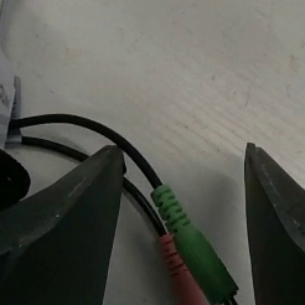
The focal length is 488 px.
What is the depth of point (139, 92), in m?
0.170
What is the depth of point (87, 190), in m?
0.107
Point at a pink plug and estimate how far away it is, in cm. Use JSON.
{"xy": [185, 292], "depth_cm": 15.7}
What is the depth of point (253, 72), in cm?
17.2
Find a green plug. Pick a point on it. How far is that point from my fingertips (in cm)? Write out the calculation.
Where the fingertips would meet: pixel (182, 159), depth ≈ 14.9 cm
Green plug: pixel (192, 250), depth ≈ 15.5 cm
Ahead = object depth - fingertip depth = 15.5 - 14.9 = 0.6 cm
Right of the fingertips ≈ 0.3 cm
Down from the fingertips ≈ 2.9 cm
Distance = √(ahead² + right² + down²) = √(0.6² + 0.3² + 2.9²) = 3.0 cm
